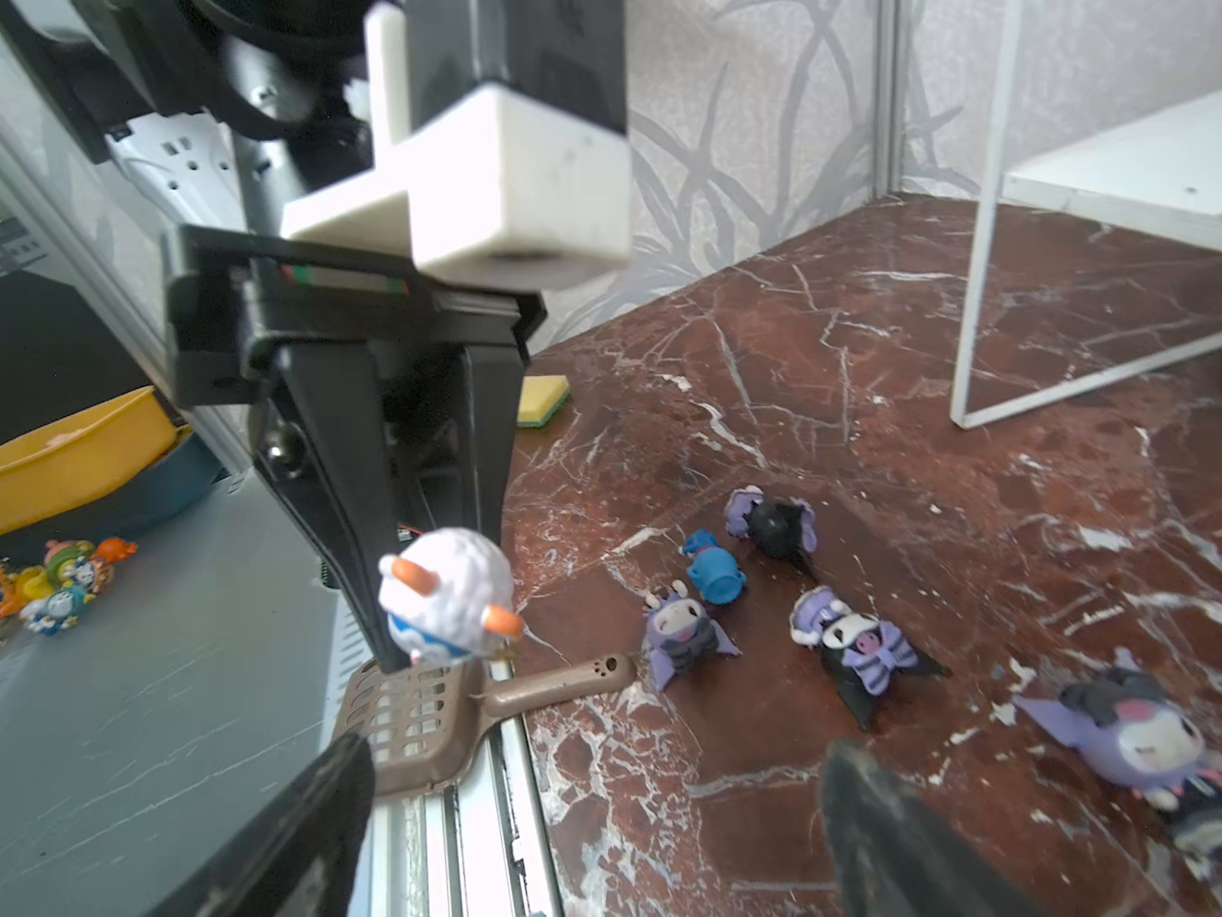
The horizontal direction the white-headed toy at (446, 604) must move in the image to reach the smooth blue toy at (713, 574) is right.
the depth move for the white-headed toy at (446, 604) to reach the smooth blue toy at (713, 574), relative to the camera, is farther
